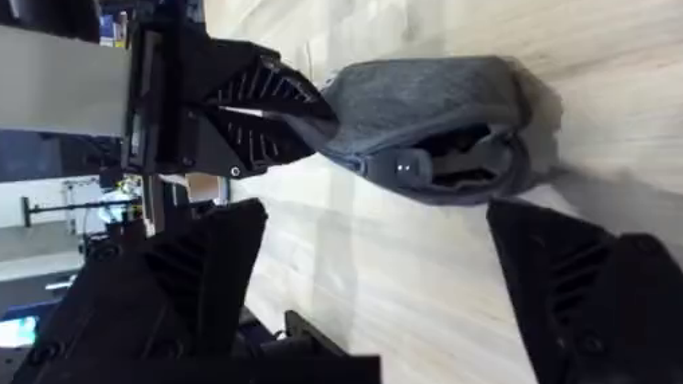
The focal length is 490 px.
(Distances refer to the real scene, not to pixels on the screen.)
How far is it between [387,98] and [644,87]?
0.125 metres

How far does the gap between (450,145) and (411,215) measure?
0.144 meters

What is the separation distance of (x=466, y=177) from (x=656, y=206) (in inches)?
3.26

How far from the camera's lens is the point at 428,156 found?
234 millimetres

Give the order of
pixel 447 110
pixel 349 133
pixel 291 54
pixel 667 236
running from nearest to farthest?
pixel 667 236 → pixel 447 110 → pixel 349 133 → pixel 291 54

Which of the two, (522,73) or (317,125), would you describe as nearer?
(522,73)

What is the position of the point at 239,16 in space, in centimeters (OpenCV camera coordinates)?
(-16.3, -28.2, 79.0)

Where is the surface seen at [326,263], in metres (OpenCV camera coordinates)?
(-0.016, 0.080, 0.554)

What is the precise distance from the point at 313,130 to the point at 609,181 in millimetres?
164

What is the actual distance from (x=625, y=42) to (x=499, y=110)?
6.0 cm

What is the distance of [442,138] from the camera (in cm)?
23.9

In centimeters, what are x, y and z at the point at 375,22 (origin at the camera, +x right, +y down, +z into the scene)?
(2.8, -13.9, 39.6)

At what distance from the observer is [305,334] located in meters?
0.600

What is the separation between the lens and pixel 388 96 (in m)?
0.269

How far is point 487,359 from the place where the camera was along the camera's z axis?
1.022 feet

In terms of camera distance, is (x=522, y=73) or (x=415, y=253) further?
(x=415, y=253)

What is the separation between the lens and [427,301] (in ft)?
1.214

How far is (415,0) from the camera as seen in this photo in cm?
34.0

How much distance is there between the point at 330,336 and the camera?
0.563 m

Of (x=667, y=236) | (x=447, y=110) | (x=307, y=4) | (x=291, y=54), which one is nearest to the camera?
(x=667, y=236)

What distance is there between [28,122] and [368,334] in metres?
0.326

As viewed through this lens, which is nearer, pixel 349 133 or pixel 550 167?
pixel 550 167

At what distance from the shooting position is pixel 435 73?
25.6cm
